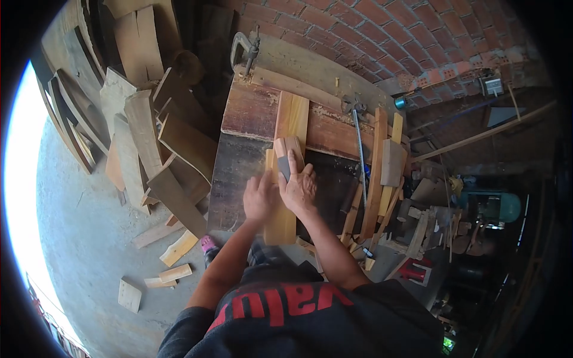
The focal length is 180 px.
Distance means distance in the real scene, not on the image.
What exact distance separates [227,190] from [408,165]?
86.4 cm

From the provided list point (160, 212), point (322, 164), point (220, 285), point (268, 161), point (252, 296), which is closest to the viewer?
point (252, 296)

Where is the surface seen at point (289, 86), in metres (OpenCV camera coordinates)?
(0.010, -0.297, 0.532)

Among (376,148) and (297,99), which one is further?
(376,148)

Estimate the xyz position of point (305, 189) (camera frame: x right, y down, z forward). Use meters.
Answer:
(0.047, 0.024, 0.448)

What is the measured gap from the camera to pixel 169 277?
98.6 cm

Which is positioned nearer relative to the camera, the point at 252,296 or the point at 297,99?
the point at 252,296

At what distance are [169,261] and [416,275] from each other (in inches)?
104.36

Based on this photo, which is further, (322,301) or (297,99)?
(297,99)

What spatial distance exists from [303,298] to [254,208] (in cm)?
29.0

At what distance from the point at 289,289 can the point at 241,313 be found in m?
0.084

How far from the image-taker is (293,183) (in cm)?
45.1

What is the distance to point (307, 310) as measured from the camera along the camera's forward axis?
206 mm

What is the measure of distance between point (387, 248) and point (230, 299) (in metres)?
2.105

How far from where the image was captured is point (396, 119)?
2.354 ft

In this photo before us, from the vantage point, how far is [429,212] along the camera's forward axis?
4.183 feet

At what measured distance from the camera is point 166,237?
100.8 cm

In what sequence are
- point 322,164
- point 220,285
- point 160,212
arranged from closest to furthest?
point 220,285 < point 322,164 < point 160,212

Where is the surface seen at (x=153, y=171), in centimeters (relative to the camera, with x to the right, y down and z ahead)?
(-62.3, -4.1, 69.8)

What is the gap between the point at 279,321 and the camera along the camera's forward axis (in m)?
0.185

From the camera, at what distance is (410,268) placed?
1779 mm

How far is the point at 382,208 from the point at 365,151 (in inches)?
9.94

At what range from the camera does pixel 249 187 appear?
0.477 m
